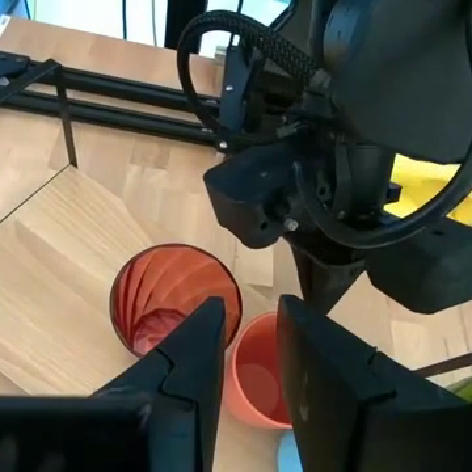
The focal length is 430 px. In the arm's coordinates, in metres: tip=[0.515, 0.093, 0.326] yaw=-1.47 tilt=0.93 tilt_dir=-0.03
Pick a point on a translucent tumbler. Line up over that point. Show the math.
Translucent tumbler: pixel (171, 302)
Spot straight below the gripper: (164, 454)
Offset right in the image ≈ -0.007 m
Offset up in the image ≈ 0.114 m
Image right, in the arm's axes = (cos(yaw), sin(yaw)) = (cos(-1.47), sin(-1.47)) = (0.101, -0.995)
Image up, in the arm's axes = (-sin(yaw), cos(yaw)) = (0.995, 0.101)
Move = offset right * image right + offset up * image up = -0.007 * (0.101, -0.995) + 0.114 * (0.995, 0.101) = (0.113, 0.018) m
Target = tip + move = (0.515, 0.093) + (0.113, 0.018) = (0.628, 0.111) m
Distance to move = sqrt(0.113^2 + 0.018^2) = 0.114 m
Lined up before moving (within 0.02 m)? 0.114 >= 0.02, so no
